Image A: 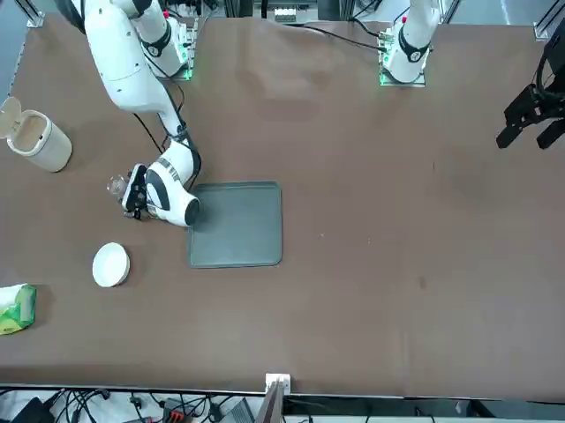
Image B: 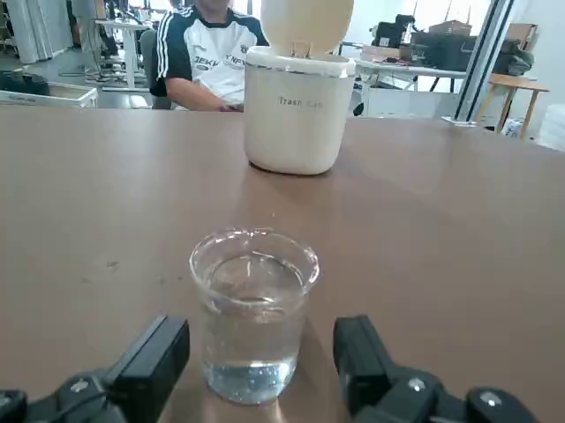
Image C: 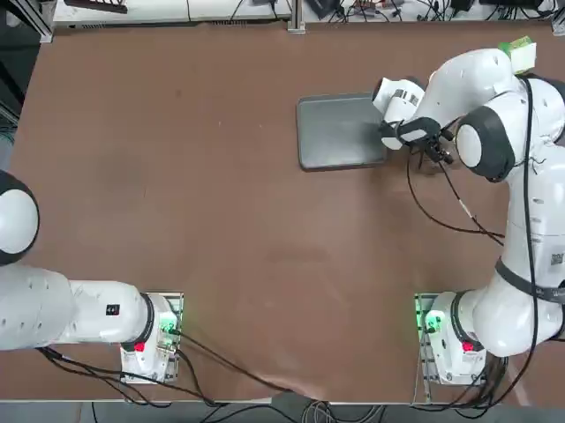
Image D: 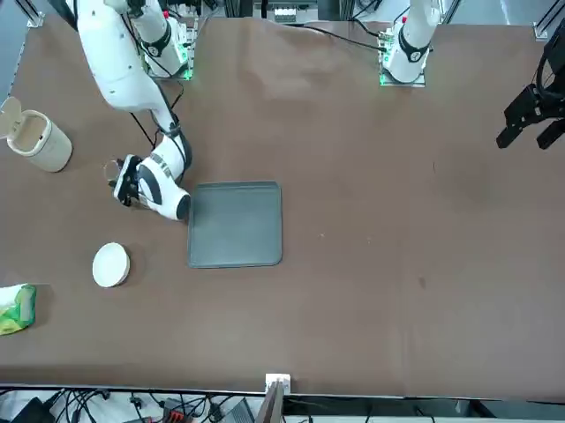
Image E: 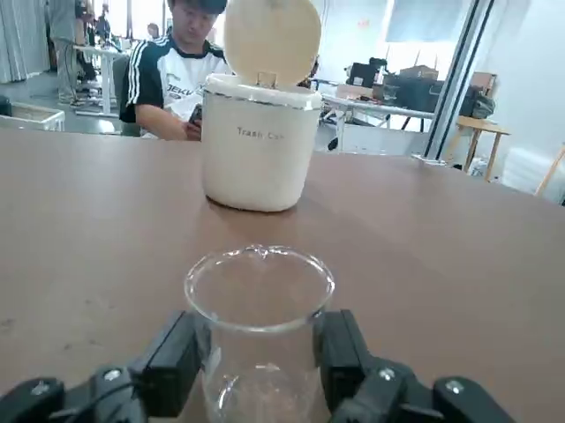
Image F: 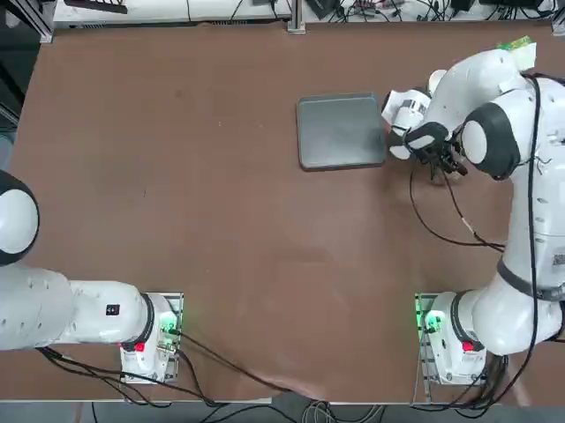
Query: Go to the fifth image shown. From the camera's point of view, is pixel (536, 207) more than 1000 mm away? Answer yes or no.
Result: no
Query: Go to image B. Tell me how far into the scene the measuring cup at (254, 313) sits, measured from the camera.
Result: roughly 147 mm
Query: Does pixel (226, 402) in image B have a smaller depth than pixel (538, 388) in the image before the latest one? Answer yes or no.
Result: yes
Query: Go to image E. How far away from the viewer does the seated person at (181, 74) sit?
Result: roughly 1267 mm
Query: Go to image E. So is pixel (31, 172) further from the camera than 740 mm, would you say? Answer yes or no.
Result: no
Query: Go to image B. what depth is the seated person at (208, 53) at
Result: roughly 1275 mm
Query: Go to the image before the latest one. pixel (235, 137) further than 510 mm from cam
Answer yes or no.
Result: no
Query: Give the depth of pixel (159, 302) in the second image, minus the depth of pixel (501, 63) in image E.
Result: -3314 mm
